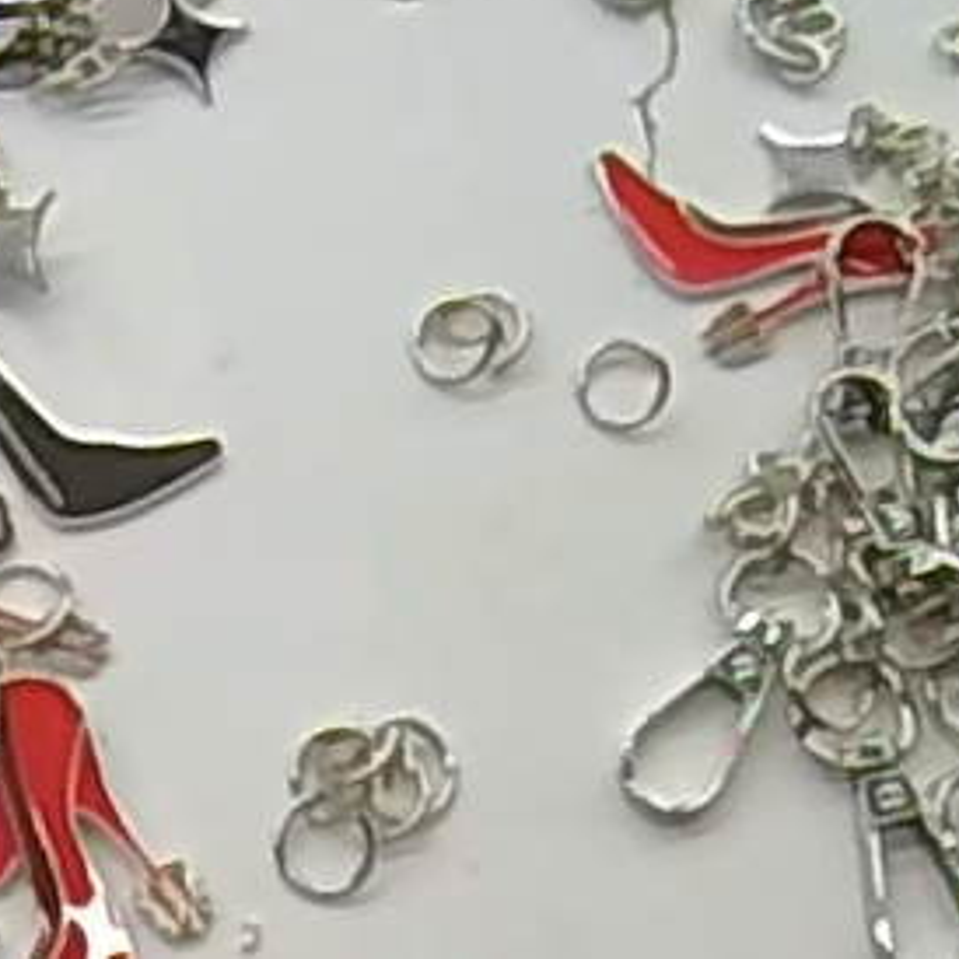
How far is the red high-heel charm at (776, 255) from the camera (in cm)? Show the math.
Opposite edges: (592, 169), (926, 251)
Physical size ≈ 4.6 cm
Size in the image = sqrt((926 - 592)^2 + (251 - 169)^2) = 344 px
Focal length ≈ 2180 px
Distance from the camera = focal length * physical size / size in the image = 2180 * 4.6 / 344 = 29.2 cm
